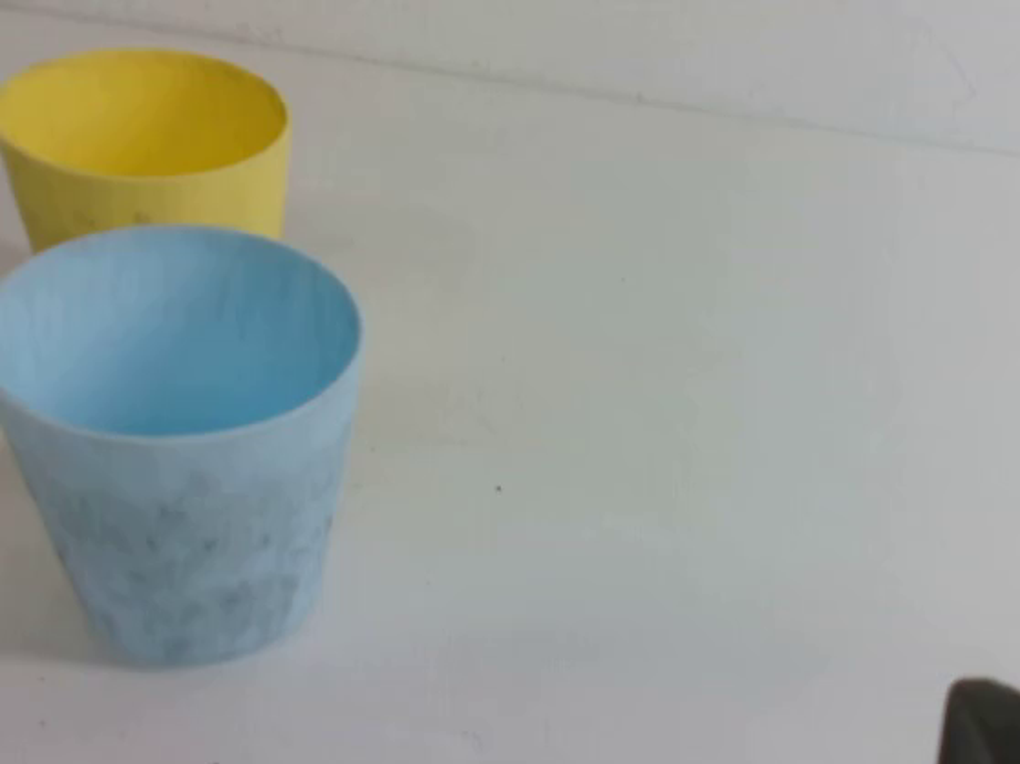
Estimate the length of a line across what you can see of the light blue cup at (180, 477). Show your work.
True size ~ 10.6 cm
Edge pixels: (180, 227), (180, 664)
Size in the image = 664 - 227 = 437 px
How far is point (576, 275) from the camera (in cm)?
44.4
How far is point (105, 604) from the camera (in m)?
0.258
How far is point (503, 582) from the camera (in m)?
0.318
